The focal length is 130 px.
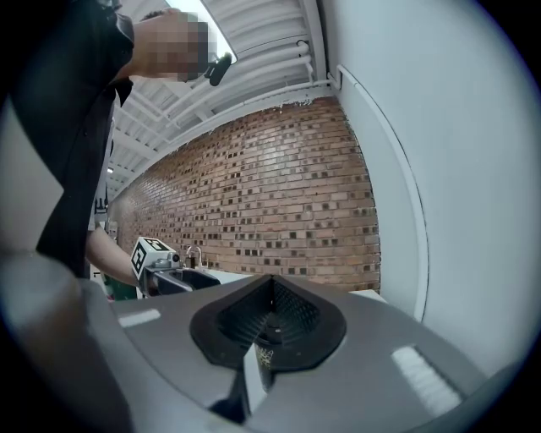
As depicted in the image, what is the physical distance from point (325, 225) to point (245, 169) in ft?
2.626

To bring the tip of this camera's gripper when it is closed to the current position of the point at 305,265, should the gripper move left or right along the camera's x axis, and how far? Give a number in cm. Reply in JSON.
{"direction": "right", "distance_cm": 21.1}

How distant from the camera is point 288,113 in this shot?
1079mm

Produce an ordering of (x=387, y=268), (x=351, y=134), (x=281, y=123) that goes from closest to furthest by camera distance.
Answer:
(x=387, y=268) → (x=351, y=134) → (x=281, y=123)

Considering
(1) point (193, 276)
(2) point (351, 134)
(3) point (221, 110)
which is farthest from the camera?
(3) point (221, 110)

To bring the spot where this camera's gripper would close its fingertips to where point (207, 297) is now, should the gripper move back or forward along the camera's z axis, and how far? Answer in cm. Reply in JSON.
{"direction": "back", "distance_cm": 4.8}

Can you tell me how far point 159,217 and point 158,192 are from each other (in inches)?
17.50

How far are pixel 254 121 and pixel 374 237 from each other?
4.921ft

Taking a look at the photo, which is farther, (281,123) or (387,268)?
(281,123)

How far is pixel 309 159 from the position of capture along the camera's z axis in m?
0.917

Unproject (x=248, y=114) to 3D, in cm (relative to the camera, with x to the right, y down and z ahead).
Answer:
(-29.4, -113.0, 124.7)

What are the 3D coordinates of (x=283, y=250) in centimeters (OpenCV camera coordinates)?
(6.3, 26.2, 84.6)

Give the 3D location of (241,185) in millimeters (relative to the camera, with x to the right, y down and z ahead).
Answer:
(-281, -228, 1054)

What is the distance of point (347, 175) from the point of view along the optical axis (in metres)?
0.809

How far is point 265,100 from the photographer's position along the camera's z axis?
1.135 meters

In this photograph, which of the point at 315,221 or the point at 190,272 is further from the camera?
the point at 315,221

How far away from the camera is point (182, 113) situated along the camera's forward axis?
118.9 centimetres

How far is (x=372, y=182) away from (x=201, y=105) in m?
2.175

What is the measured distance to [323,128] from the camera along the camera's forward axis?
93.4cm

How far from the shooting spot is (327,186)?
2.752 ft

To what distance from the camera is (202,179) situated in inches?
48.56

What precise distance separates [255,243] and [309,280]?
1.483ft

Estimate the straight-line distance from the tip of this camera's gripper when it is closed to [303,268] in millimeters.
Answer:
772

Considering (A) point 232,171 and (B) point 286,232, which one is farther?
(A) point 232,171

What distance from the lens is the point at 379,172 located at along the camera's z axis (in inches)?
23.81

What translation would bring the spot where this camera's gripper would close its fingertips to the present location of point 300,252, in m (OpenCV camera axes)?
(0.180, 0.212, 0.704)

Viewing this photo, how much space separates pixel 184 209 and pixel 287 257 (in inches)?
47.38
